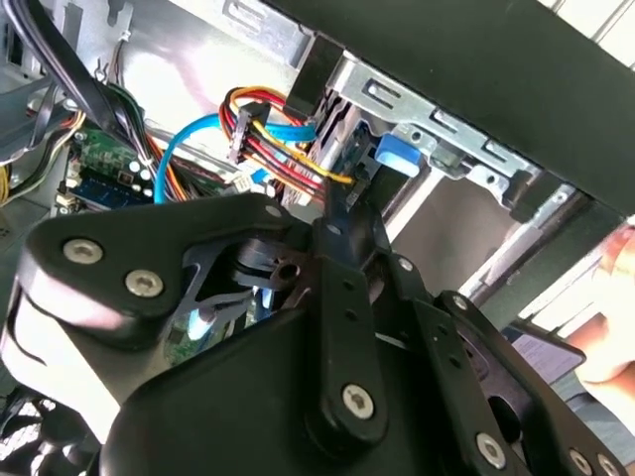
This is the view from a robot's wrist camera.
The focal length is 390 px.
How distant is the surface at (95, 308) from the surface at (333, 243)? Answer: 6.4 cm.
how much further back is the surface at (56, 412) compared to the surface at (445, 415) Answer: 26.0 cm.
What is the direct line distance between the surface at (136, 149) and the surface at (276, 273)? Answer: 17.2 cm.
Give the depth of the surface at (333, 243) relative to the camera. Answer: 11.2 cm.
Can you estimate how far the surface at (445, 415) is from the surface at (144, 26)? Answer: 29.3 cm.
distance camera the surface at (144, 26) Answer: 26.2 cm.
